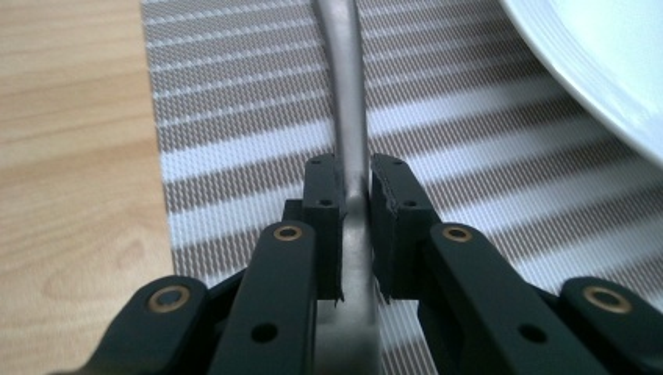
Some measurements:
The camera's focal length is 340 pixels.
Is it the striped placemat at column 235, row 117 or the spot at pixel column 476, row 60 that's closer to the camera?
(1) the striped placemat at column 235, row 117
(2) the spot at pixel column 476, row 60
1
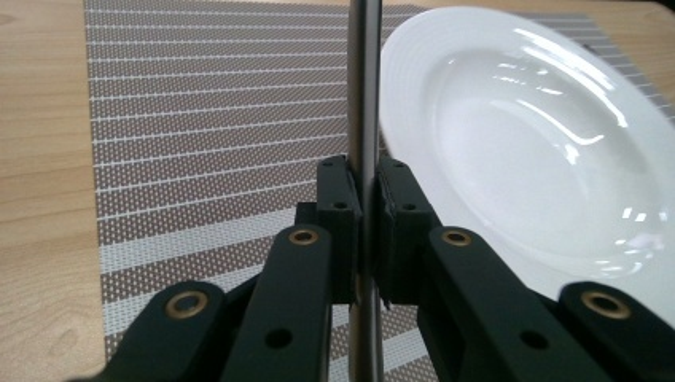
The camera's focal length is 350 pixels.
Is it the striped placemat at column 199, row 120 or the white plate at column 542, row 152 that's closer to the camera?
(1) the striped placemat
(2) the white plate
1
